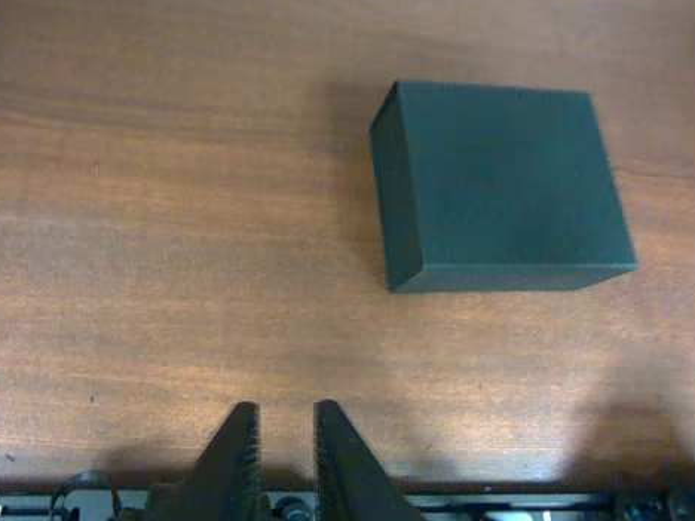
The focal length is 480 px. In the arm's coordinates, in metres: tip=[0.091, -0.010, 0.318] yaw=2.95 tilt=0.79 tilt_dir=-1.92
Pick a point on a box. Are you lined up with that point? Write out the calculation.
Box: at (502, 211)
Spot straight below the gripper: (227, 418)
Gap right in the image ≈ 0.222 m
Gap up in the image ≈ 0.171 m
Image right, in the arm's axes = (cos(yaw), sin(yaw)) = (cos(2.95), sin(2.95)) = (-0.982, 0.190)
Image up, in the arm's axes = (-sin(yaw), cos(yaw)) = (-0.190, -0.982)
Move = gap right × image right + gap up × image up = 0.222 × (-0.982, 0.190) + 0.171 × (-0.190, -0.982) = (-0.250, -0.126) m
New position = tip + move = (0.091, -0.010) + (-0.250, -0.126) = (-0.159, -0.136) m
Length of the move = √((-0.250)² + (-0.126)²) = 0.280 m
Lined up (within 0.02 m)? 0.280 ≥ 0.02, so no
